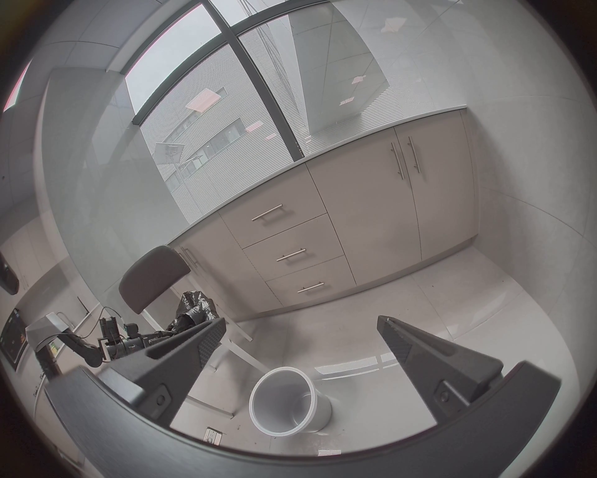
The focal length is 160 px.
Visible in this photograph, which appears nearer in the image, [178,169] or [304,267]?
[304,267]

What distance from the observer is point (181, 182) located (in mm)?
1186

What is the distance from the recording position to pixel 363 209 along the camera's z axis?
0.636m

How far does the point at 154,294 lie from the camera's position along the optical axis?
23.98 inches

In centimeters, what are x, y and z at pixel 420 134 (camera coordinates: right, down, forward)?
(48.1, -41.2, 46.8)

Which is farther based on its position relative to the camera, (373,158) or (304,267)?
(304,267)

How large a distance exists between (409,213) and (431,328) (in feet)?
1.703

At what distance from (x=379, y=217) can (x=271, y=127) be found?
0.885 meters

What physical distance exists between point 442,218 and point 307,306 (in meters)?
0.920

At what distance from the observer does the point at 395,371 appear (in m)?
0.461

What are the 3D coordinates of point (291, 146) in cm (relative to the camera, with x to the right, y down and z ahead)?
(-4.2, -58.7, 93.5)

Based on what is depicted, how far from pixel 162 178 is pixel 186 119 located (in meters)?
0.594

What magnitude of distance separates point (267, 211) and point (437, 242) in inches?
33.38

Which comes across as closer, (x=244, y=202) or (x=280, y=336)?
(x=244, y=202)

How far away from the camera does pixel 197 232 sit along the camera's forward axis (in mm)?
762

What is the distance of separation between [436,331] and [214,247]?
1125 millimetres

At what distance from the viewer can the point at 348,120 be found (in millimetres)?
915

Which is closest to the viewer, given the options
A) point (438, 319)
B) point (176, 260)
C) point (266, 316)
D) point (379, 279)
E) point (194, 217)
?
point (438, 319)

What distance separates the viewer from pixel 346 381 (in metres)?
0.519

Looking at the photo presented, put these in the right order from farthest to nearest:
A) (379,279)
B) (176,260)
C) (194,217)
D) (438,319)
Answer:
1. (194,217)
2. (379,279)
3. (176,260)
4. (438,319)

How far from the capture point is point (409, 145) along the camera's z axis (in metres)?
0.496

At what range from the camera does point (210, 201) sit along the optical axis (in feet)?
4.080

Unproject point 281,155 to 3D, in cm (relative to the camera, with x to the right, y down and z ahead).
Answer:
(-11.4, -57.6, 103.0)
